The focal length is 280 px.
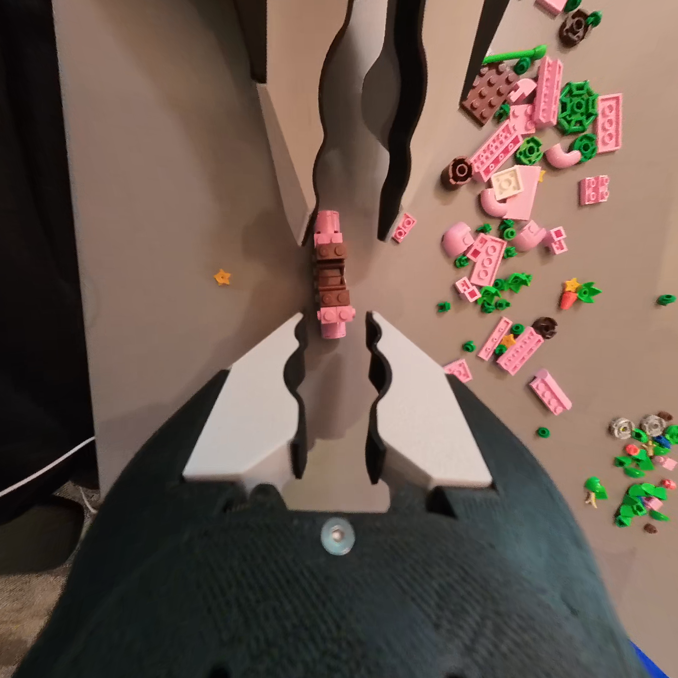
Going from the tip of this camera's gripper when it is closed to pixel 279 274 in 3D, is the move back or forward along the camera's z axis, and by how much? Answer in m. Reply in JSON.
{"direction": "forward", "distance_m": 0.028}

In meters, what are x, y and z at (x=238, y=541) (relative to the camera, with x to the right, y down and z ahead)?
(-0.017, 0.035, 0.049)

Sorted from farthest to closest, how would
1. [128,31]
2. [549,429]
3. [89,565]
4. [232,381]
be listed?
[549,429], [128,31], [232,381], [89,565]

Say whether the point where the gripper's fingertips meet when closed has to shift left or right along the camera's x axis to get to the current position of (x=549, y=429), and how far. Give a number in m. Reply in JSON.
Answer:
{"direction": "right", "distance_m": 0.161}

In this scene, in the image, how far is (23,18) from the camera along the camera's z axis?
0.471 ft

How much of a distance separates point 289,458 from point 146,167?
0.187 metres

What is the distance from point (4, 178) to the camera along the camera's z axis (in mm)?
132

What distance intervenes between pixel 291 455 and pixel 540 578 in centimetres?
5.2

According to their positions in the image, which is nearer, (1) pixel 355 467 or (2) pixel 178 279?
(2) pixel 178 279

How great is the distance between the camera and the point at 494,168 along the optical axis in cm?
17.4

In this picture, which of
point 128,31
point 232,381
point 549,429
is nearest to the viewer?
point 232,381

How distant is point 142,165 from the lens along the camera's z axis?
0.164 meters

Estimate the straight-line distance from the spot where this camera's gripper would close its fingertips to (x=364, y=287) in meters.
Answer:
0.043

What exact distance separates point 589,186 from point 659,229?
6.5 cm

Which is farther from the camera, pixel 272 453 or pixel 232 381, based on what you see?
pixel 232 381

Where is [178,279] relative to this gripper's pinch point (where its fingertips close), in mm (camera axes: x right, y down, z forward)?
(-100, -23, 23)

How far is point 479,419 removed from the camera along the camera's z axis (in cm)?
7.7

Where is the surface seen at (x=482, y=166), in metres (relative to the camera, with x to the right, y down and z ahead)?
(0.088, -0.105, 0.173)

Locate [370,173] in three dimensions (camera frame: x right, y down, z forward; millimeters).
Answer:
(20, -102, 176)

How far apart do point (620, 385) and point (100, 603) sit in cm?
30.5

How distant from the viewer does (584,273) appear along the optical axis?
19.9 centimetres

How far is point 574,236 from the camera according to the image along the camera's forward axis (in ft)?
0.635

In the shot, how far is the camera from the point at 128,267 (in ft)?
0.565

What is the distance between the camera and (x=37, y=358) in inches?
6.09

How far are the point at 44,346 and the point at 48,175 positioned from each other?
92 mm

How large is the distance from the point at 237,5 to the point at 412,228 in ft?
0.429

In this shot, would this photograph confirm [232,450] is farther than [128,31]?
No
